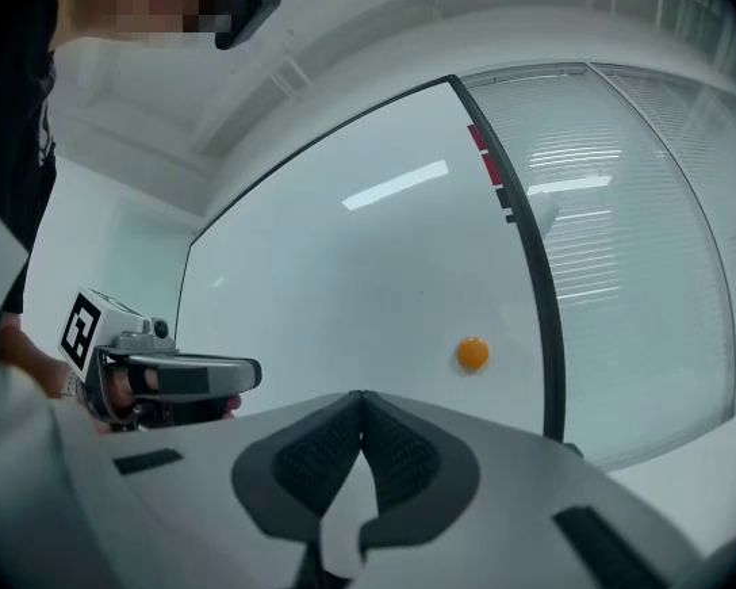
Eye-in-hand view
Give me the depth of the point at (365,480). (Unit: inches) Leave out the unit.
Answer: 8.0
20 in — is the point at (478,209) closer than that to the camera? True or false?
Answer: True.
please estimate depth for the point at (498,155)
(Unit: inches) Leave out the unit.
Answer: 8.0
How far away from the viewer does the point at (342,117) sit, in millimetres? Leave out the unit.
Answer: 969
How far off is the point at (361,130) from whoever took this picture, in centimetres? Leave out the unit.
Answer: 33.7
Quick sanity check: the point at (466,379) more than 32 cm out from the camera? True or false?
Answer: False.
